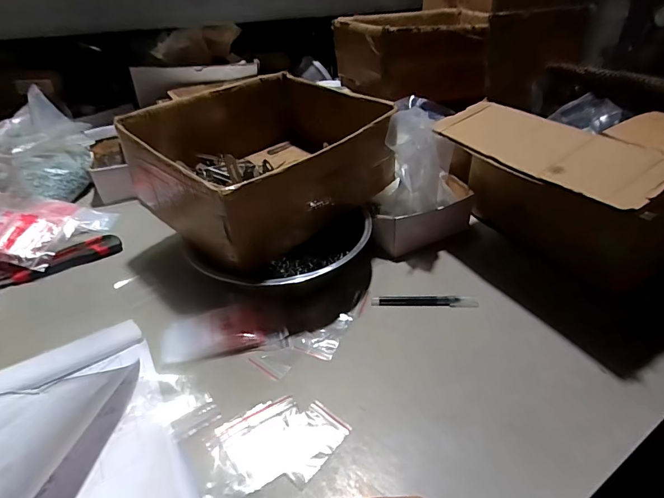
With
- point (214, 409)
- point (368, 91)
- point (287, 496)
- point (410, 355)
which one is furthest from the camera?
point (368, 91)

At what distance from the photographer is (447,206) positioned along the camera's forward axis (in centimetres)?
56.7

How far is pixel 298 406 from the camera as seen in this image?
1.302 feet

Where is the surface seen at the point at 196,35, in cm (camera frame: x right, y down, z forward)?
(-30.2, -47.9, 89.4)

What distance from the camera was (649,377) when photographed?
1.301 feet

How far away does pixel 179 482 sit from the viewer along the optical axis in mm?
338

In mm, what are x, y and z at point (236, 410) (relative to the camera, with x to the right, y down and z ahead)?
(-94, 161, 396)

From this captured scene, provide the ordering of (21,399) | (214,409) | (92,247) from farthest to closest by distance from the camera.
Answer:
(92,247), (214,409), (21,399)

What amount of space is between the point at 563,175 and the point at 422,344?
0.794 ft

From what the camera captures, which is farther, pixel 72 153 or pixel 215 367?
pixel 72 153

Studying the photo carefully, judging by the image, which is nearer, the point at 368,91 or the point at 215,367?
the point at 215,367

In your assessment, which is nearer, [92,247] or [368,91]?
[92,247]

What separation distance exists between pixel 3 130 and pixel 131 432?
0.641 m

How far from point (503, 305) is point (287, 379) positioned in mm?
278

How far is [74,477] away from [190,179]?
0.285 m

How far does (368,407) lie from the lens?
39.0 cm

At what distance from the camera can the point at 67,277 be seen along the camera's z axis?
569 mm

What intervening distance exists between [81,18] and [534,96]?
80.5 cm

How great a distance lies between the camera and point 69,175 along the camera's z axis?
73.1 cm

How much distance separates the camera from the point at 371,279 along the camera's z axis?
0.545 meters

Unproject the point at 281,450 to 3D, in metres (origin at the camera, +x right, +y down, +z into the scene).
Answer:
(-0.045, 0.185, 0.361)

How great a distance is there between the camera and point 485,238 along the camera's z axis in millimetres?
602

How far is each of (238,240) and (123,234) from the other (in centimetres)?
31.9
